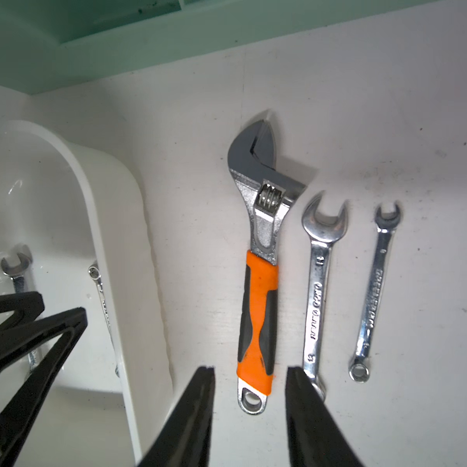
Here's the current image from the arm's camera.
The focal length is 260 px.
Query: Estimate the sideways and vertical offset of the adjustable wrench at pixel <269, 192> from the gripper's line of sight. Tell me briefly.
Result: That's 16 mm to the right and 33 mm up.
Query: For this image, determine the depth of the adjustable wrench at pixel <269, 192>. Tell me briefly.
Result: 172 mm or so.
